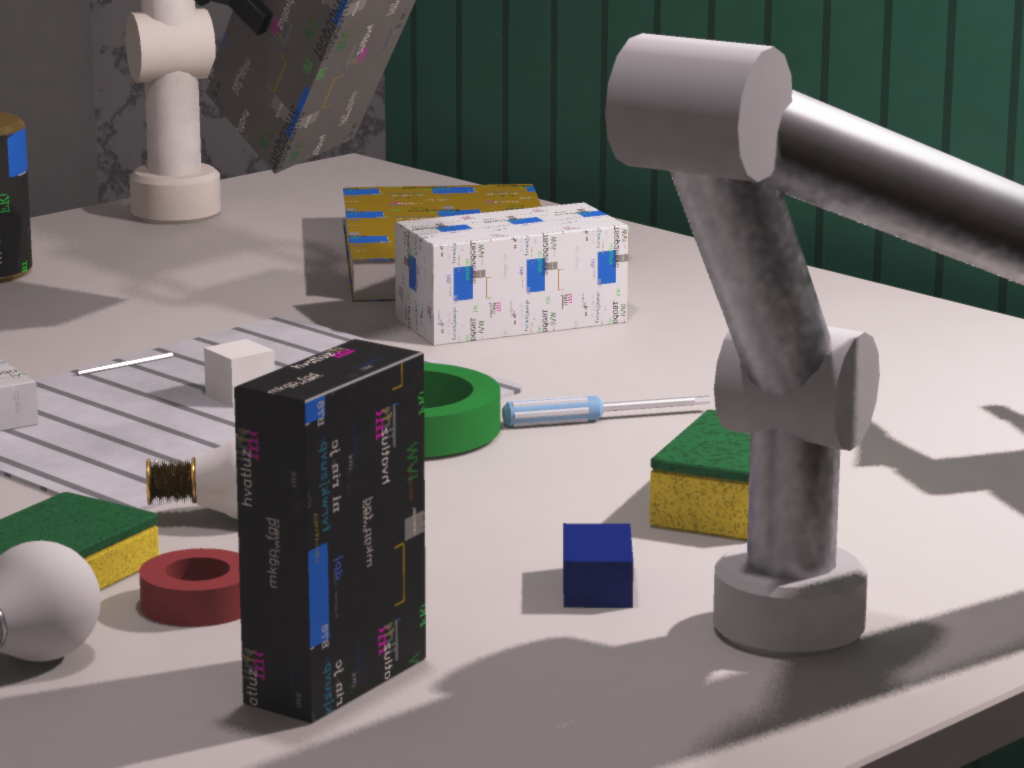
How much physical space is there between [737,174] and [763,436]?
192 mm

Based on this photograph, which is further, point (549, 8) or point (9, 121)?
point (549, 8)

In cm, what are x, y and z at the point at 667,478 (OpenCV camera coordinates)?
(8.2, 5.0, 147.9)

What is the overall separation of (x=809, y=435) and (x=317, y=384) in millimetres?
236

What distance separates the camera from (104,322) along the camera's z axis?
1.862 m

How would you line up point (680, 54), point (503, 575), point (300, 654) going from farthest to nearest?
point (503, 575)
point (300, 654)
point (680, 54)

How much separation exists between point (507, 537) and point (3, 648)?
0.989ft

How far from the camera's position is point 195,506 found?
152.1 centimetres

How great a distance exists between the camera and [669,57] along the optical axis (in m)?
1.159

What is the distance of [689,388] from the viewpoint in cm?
172.6

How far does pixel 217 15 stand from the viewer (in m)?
5.388

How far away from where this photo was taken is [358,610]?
4.154ft

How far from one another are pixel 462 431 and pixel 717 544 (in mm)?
197

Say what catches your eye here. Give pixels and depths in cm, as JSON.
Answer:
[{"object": "box", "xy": [331, 527], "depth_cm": 123.7}]

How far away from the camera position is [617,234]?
1.842 meters

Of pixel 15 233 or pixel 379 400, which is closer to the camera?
pixel 379 400

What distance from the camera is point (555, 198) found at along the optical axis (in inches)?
88.53

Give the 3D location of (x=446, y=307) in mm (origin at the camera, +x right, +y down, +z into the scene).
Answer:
(-42, -49, 1807)
